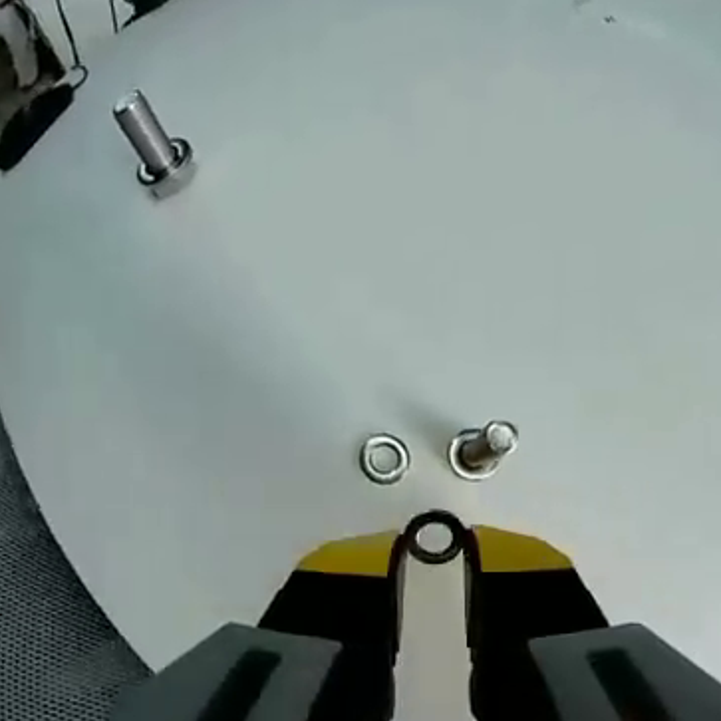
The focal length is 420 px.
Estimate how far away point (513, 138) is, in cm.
21.9
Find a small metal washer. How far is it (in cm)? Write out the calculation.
Pixel: (376, 443)
Edges: (385, 433), (385, 483)
Size in pixels = 483 - 433 = 50 px
True size: about 2.0 cm
Distance from the camera = focal length * true size / size in pixels = 420 * 2.0 / 50 = 16.8 cm
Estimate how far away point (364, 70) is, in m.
0.242
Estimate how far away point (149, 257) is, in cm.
19.3
